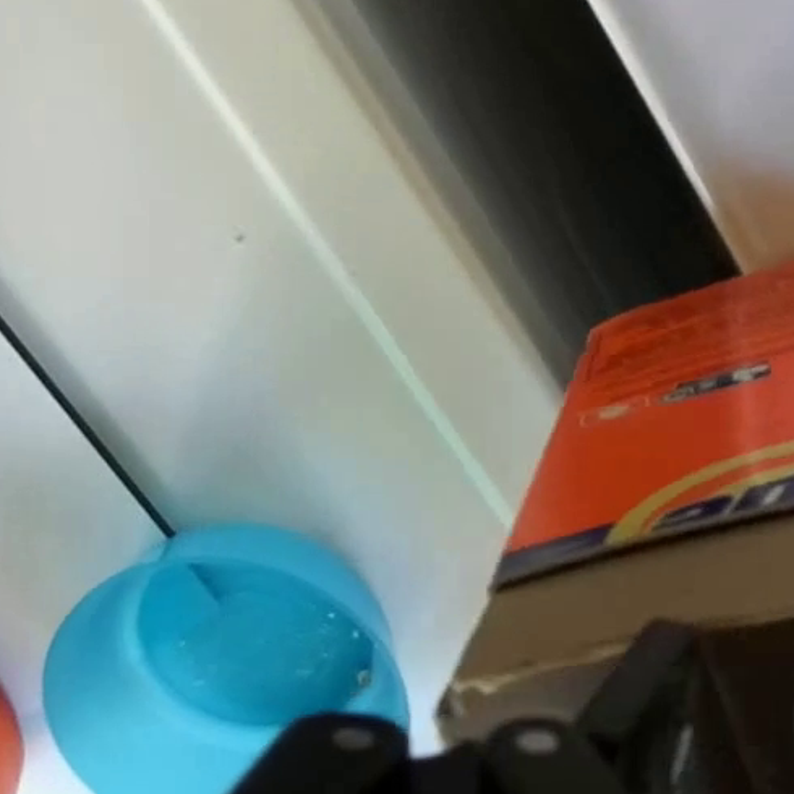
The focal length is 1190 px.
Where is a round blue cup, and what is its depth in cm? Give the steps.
Position in the image: (227, 640)
Opposite edges: (61, 749), (369, 590)
Apparent size = sqrt((369 - 61)^2 + (749 - 590)^2) = 347 px
Actual size ≈ 11.8 cm
Depth = focal length * actual size / apparent size = 1190 * 11.8 / 347 = 40.5 cm
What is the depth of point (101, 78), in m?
0.347
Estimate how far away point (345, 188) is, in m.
0.356
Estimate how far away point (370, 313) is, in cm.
37.5
